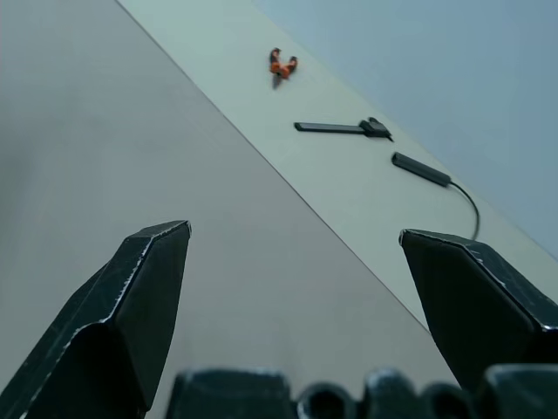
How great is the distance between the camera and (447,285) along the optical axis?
0.262ft

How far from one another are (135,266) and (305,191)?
0.379 m

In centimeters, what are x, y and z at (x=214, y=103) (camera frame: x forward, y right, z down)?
(49.5, -8.5, -14.8)

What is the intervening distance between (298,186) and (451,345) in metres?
0.366

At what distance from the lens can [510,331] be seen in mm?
62

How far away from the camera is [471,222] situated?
0.550 metres

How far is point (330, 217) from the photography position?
0.427 m

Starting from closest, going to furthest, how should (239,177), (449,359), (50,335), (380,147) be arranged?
(50,335)
(449,359)
(239,177)
(380,147)

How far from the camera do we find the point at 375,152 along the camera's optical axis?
0.577m

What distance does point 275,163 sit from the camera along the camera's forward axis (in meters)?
0.448

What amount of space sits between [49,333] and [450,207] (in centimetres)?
59.3

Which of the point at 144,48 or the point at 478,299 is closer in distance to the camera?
the point at 478,299

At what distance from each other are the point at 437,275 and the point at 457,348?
0.055ft

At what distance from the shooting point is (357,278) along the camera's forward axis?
38.3cm

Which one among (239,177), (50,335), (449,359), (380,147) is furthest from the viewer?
(380,147)

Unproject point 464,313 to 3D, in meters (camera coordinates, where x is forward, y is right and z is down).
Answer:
(0.074, 0.041, 0.023)

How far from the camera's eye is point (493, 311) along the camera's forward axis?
0.066 m

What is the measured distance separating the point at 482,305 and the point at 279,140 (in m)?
0.432

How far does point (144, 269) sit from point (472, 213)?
0.609 meters

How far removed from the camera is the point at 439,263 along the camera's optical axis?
0.271 ft

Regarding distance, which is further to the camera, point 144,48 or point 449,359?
point 144,48

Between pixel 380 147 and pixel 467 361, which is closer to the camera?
pixel 467 361

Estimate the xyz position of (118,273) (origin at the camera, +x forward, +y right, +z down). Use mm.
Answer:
(66, -30, 13)
